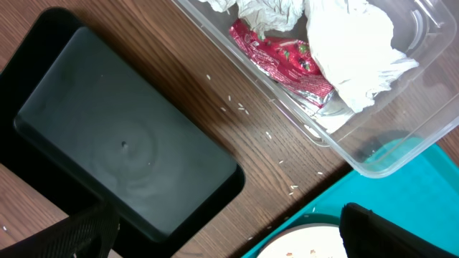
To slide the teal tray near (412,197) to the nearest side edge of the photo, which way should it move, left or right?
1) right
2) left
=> 1
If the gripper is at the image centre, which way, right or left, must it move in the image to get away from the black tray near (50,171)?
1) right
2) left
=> 1
